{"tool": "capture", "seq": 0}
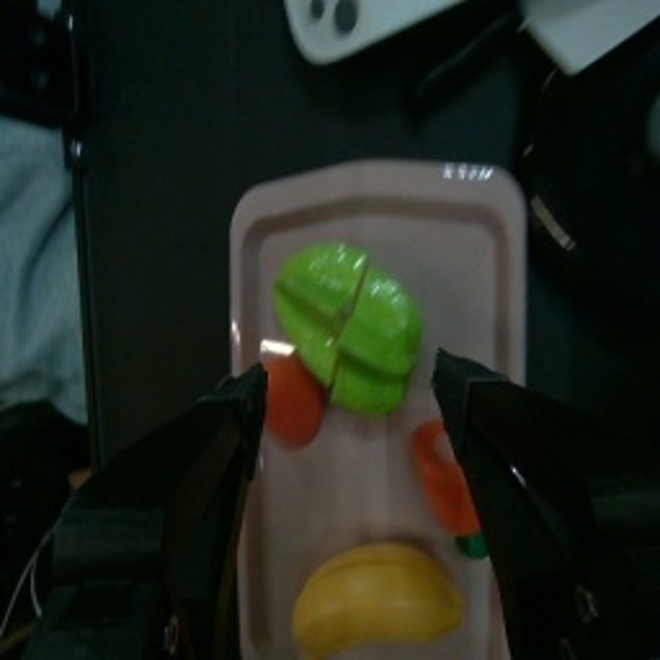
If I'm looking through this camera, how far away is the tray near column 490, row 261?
About 19.4 cm
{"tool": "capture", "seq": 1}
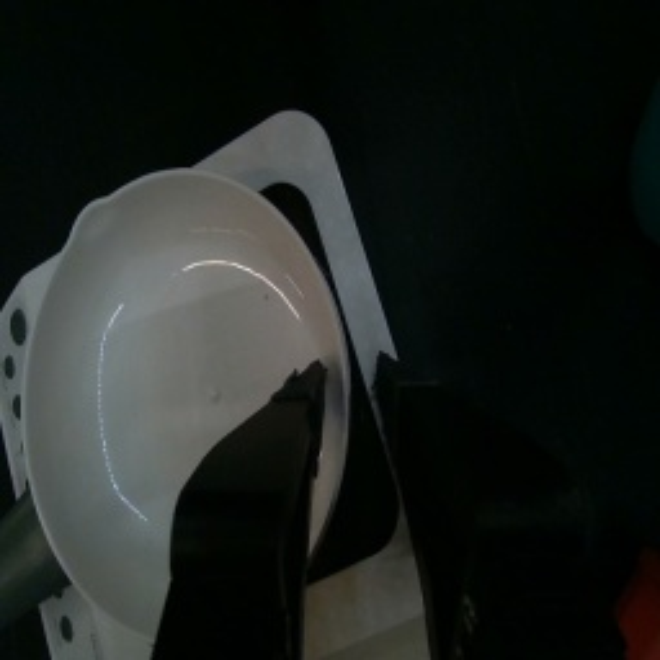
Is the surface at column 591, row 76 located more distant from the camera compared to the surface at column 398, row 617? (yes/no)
Yes
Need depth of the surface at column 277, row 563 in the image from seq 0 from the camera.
About 23.0 cm
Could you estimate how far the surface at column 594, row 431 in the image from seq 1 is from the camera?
About 16.5 cm
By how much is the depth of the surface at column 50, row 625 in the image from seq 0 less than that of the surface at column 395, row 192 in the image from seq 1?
11.8 cm
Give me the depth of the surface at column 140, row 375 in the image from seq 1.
About 16.3 cm
